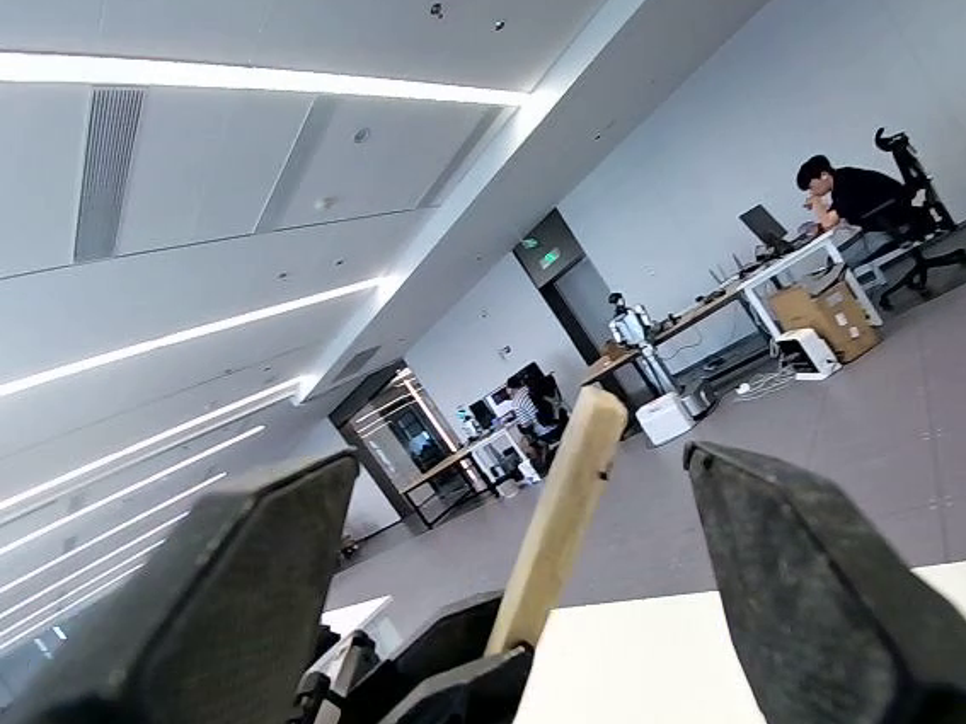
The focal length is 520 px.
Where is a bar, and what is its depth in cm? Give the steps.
Pixel: (561, 498)
Endpoints: (508, 649), (610, 394)
Size in pixels = sqrt((610 - 508)**2 + (649 - 394)**2) = 275 px
True size ~ 9.9 cm
Distance = focal length * true size / size in pixels = 520 * 9.9 / 275 = 18.7 cm
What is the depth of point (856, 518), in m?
0.065
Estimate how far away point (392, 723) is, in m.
0.171
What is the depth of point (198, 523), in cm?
6.5
